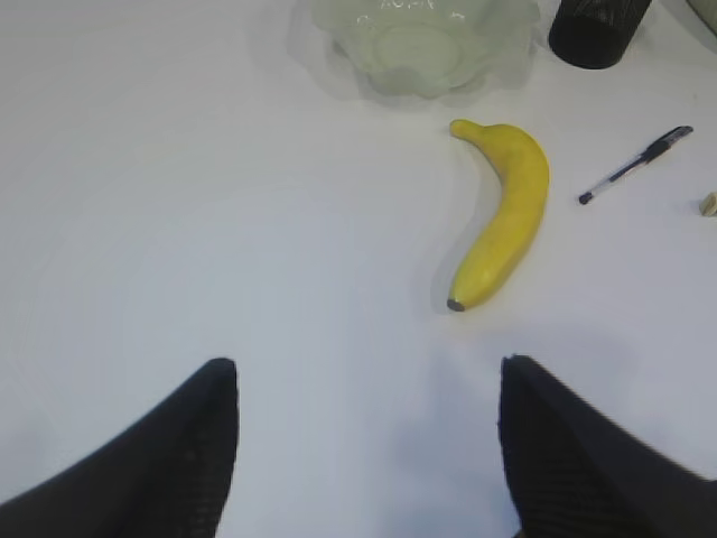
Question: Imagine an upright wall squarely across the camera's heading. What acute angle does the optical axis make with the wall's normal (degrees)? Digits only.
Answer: 60

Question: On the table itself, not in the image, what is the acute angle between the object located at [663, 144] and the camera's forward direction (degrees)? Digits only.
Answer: 49

